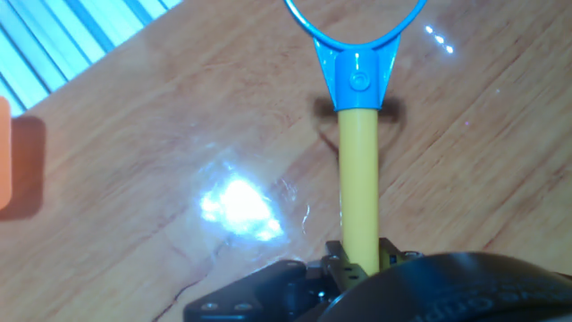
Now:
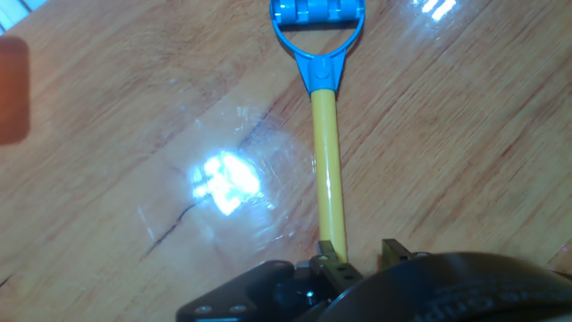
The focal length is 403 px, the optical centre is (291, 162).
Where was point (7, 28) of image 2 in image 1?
[28, 107]
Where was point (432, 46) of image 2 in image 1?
[420, 140]
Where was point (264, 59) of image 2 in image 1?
[264, 146]
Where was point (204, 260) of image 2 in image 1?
out of view
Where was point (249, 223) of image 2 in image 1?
hidden
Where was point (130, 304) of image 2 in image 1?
out of view
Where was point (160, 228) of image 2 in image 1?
[157, 306]
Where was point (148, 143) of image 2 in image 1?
[152, 222]
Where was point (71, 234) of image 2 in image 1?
[74, 309]
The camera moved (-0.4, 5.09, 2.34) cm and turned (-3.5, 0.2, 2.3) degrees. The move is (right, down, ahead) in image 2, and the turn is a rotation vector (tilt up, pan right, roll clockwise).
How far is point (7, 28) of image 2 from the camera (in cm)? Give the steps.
Match in image 1: (28, 107)
Lens distortion: small
Corrected for the turn = (28, 107) rotated by (3.5, -0.2, -2.3) degrees = (21, 92)
Disparity in y = 92 - 28 = 64 px
Pixels from centre = 92 - 162 = -70 px
Depth = (focal length * move down - pixels from centre * move ahead) / disparity = (403 * 5.09 - (-70) * 2.34) / 64 = (2051.27 - (-163.8)) / 64 = 2215.07 / 64 = 34.6 cm
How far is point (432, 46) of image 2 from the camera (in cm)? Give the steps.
Match in image 1: (420, 140)
Lens distortion: small
Corrected for the turn = (420, 140) rotated by (3.5, -0.2, -2.3) degrees = (418, 110)
Disparity in y = 110 - 46 = 64 px
Pixels from centre = 110 - 162 = -52 px
Depth = (focal length * move down - pixels from centre * move ahead) / disparity = (403 * 5.09 - (-52) * 2.34) / 64 = (2051.27 - (-121.68)) / 64 = 2172.95 / 64 = 34.0 cm
